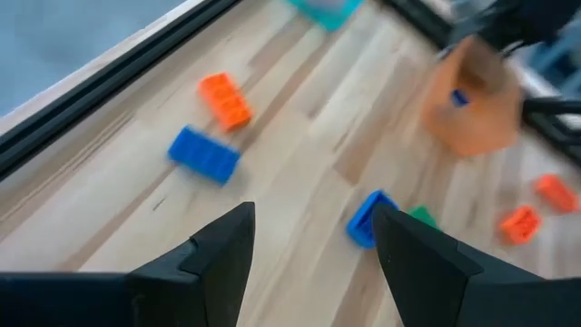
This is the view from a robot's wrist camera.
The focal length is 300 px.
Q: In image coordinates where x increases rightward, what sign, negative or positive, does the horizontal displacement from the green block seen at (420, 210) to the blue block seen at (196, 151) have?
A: Negative
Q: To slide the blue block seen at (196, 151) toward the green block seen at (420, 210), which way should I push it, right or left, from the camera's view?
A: Right
